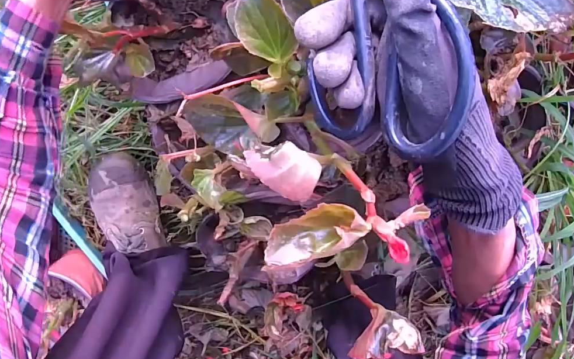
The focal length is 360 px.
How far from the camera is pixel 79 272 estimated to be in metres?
0.432

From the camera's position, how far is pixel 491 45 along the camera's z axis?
0.303 meters

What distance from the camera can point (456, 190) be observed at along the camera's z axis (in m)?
0.191

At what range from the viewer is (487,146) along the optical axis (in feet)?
0.550

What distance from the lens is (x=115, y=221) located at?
0.425m

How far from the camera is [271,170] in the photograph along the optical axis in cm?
18.3

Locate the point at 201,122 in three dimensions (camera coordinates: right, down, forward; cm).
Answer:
(-7.1, -4.8, 29.4)

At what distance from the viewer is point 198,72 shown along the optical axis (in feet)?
1.063

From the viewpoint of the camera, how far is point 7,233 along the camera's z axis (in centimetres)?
17.5

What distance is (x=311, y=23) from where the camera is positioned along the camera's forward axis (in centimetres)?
17.5
